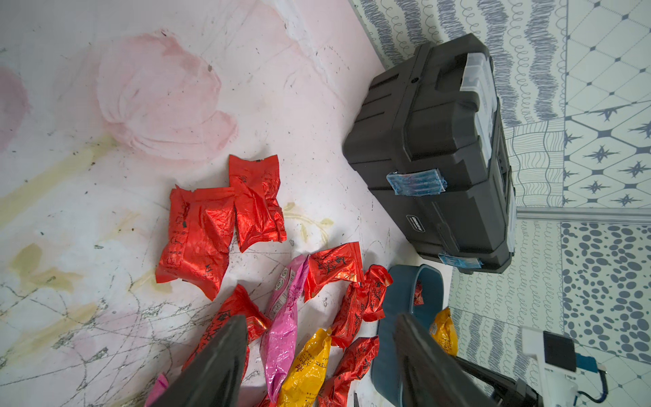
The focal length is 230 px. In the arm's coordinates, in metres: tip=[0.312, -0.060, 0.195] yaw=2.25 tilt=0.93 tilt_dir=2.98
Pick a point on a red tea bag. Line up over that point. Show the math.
Red tea bag: pixel (254, 177)
Going straight down, the gripper lands at: (204, 274)
Offset right in the picture ≈ 0.049 m
Offset up in the picture ≈ 0.086 m
Picture right, in the arm's axes = (cos(yaw), sin(yaw)) = (cos(2.25), sin(2.25)) = (-0.628, 0.778)
Picture up, in the arm's axes = (-sin(yaw), cos(yaw)) = (-0.778, -0.628)
Move = offset right · picture right + offset up · picture up = 0.049 · (-0.628, 0.778) + 0.086 · (-0.778, -0.628) = (-0.098, -0.016) m
Target = tip + move = (0.312, -0.060) + (-0.098, -0.016) = (0.214, -0.076) m
Distance to move = √((-0.098)² + (-0.016)²) = 0.099 m
Lined up already (within 0.02 m)? 0.099 ≥ 0.02, so no
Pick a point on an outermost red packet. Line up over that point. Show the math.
Outermost red packet: pixel (202, 211)
Going straight down, the gripper lands at: (204, 274)
Offset right in the picture ≈ -0.003 m
Offset up in the picture ≈ 0.051 m
Picture right, in the arm's axes = (cos(yaw), sin(yaw)) = (cos(2.25), sin(2.25)) = (-0.628, 0.778)
Picture up, in the arm's axes = (-sin(yaw), cos(yaw)) = (-0.778, -0.628)
Move = offset right · picture right + offset up · picture up = -0.003 · (-0.628, 0.778) + 0.051 · (-0.778, -0.628) = (-0.038, -0.034) m
Target = tip + move = (0.312, -0.060) + (-0.038, -0.034) = (0.274, -0.094) m
Distance to move = √((-0.038)² + (-0.034)²) = 0.051 m
Lined up already (within 0.02 m)? 0.051 ≥ 0.02, so no
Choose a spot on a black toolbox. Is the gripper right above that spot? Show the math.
Black toolbox: pixel (417, 130)
Going straight down, the gripper lands at: (204, 274)
Offset right in the picture ≈ 0.205 m
Offset up in the picture ≈ 0.146 m
Picture right, in the arm's axes = (cos(yaw), sin(yaw)) = (cos(2.25), sin(2.25)) = (-0.628, 0.778)
Picture up, in the arm's axes = (-sin(yaw), cos(yaw)) = (-0.778, -0.628)
Move = offset right · picture right + offset up · picture up = 0.205 · (-0.628, 0.778) + 0.146 · (-0.778, -0.628) = (-0.242, 0.068) m
Target = tip + move = (0.312, -0.060) + (-0.242, 0.068) = (0.070, 0.008) m
Distance to move = √((-0.242)² + 0.068²) = 0.251 m
Lined up (within 0.02 m)? 0.251 ≥ 0.02, so no
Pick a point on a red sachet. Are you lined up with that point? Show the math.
Red sachet: pixel (353, 366)
Going straight down, the gripper lands at: (204, 274)
Offset right in the picture ≈ 0.223 m
Offset up in the picture ≈ -0.162 m
Picture right, in the arm's axes = (cos(yaw), sin(yaw)) = (cos(2.25), sin(2.25)) = (-0.628, 0.778)
Picture up, in the arm's axes = (-sin(yaw), cos(yaw)) = (-0.778, -0.628)
Move = offset right · picture right + offset up · picture up = 0.223 · (-0.628, 0.778) + (-0.162) · (-0.778, -0.628) = (-0.014, 0.275) m
Target = tip + move = (0.312, -0.060) + (-0.014, 0.275) = (0.298, 0.215) m
Distance to move = √((-0.014)² + 0.275²) = 0.275 m
Lined up (within 0.02 m)? 0.275 ≥ 0.02, so no
